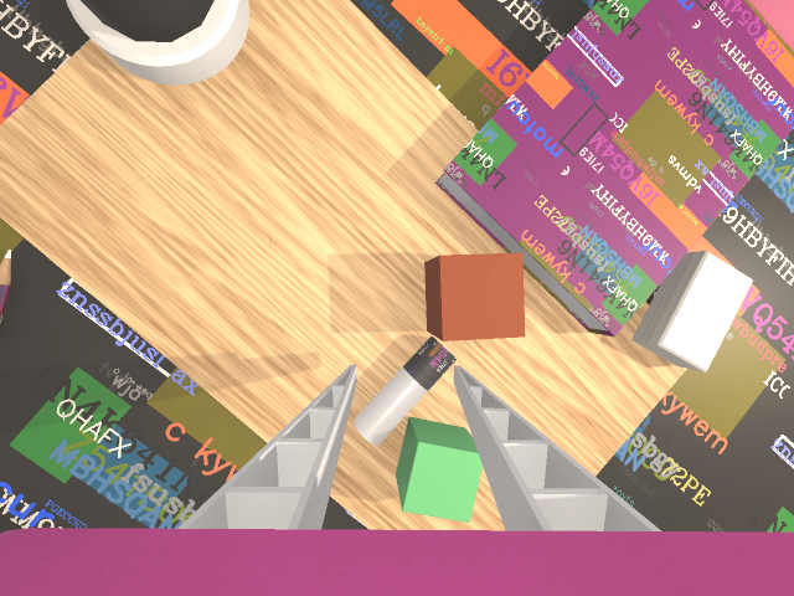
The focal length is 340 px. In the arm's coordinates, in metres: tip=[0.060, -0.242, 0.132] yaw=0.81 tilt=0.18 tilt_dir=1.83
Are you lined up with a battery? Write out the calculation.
Battery: pixel (403, 391)
Where the gripper would land: (395, 354)
Gap right in the picture ≈ 0.003 m
Gap up in the picture ≈ -0.018 m
Picture right, in the arm's axes = (cos(yaw), sin(yaw)) = (cos(0.81), sin(0.81)) = (0.689, 0.724)
Picture up, in the arm's axes = (-sin(yaw), cos(yaw)) = (-0.724, 0.689)
Move = gap right * picture right + gap up * picture up = 0.003 * (0.689, 0.724) + (-0.018) * (-0.724, 0.689) = (0.015, -0.010) m
New position = tip + move = (0.060, -0.242) + (0.015, -0.010) = (0.075, -0.252) m
Length of the move = sqrt(0.015^2 + (-0.010)^2) = 0.018 m
Lined up (within 0.02 m)? 0.018 < 0.02, so yes
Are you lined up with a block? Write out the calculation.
Block: pixel (475, 296)
Where the gripper would land: (395, 354)
Gap right in the picture ≈ 0.037 m
Gap up in the picture ≈ 0.038 m
Picture right, in the arm's axes = (cos(yaw), sin(yaw)) = (cos(0.81), sin(0.81)) = (0.689, 0.724)
Picture up, in the arm's axes = (-sin(yaw), cos(yaw)) = (-0.724, 0.689)
Move = gap right * picture right + gap up * picture up = 0.037 * (0.689, 0.724) + 0.038 * (-0.724, 0.689) = (-0.002, 0.053) m
New position = tip + move = (0.060, -0.242) + (-0.002, 0.053) = (0.058, -0.189) m
Length of the move = sqrt((-0.002)^2 + 0.053^2) = 0.053 m
Lined up (within 0.02 m)? 0.053 >= 0.02, so no
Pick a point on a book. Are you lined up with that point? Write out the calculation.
Book: pixel (627, 148)
Where the gripper would land: (395, 354)
Gap right in the picture ≈ 0.135 m
Gap up in the picture ≈ 0.127 m
Picture right, in the arm's axes = (cos(yaw), sin(yaw)) = (cos(0.81), sin(0.81)) = (0.689, 0.724)
Picture up, in the arm's axes = (-sin(yaw), cos(yaw)) = (-0.724, 0.689)
Move = gap right * picture right + gap up * picture up = 0.135 * (0.689, 0.724) + 0.127 * (-0.724, 0.689) = (0.001, 0.185) m
New position = tip + move = (0.060, -0.242) + (0.001, 0.185) = (0.061, -0.057) m
Length of the move = sqrt(0.001^2 + 0.185^2) = 0.185 m
Lined up (within 0.02 m)? 0.185 >= 0.02, so no
